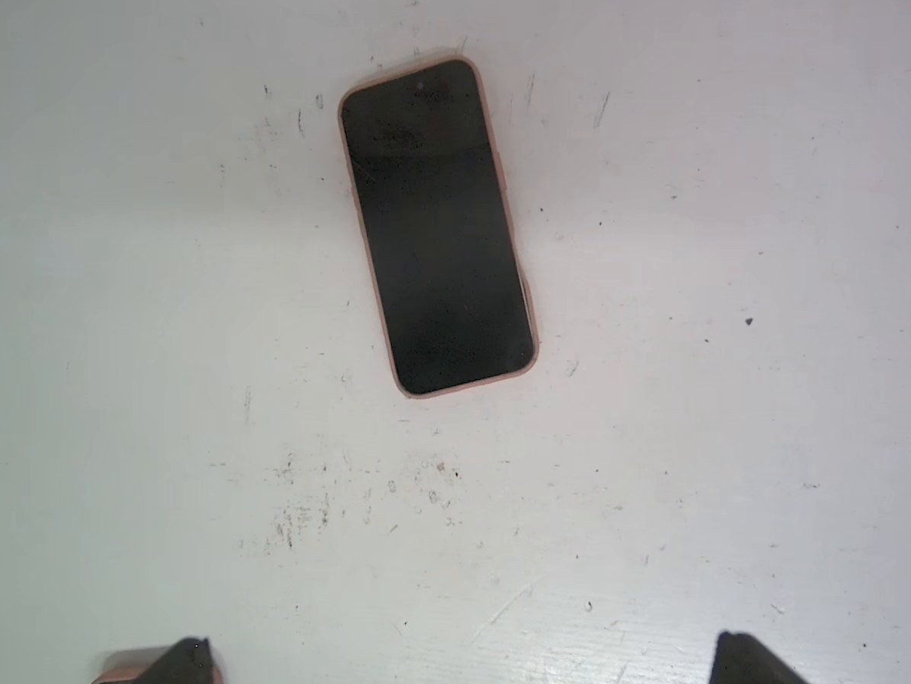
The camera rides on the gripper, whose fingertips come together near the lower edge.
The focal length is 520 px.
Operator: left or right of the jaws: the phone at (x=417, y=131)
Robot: left
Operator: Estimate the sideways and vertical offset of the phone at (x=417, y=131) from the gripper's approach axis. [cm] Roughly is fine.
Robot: left 2, up 7
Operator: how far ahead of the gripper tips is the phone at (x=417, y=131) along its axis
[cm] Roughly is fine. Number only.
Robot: 22
